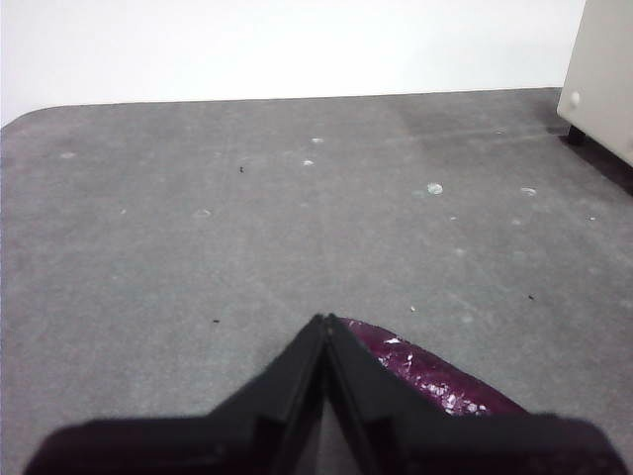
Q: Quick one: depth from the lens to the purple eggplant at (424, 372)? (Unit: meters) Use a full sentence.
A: Looking through the camera, the purple eggplant at (424, 372) is about 0.213 meters away.
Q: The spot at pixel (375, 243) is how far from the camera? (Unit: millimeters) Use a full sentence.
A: The range from the camera to the spot at pixel (375, 243) is 375 millimeters.
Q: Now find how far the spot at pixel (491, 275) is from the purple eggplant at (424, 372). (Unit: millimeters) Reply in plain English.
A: Straight-line distance, the purple eggplant at (424, 372) to the spot at pixel (491, 275): 150 millimeters.
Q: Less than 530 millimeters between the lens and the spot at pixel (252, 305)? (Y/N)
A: Y
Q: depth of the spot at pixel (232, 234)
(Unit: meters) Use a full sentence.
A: The spot at pixel (232, 234) is at a depth of 0.390 meters.
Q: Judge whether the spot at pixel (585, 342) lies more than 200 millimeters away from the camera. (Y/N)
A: Y
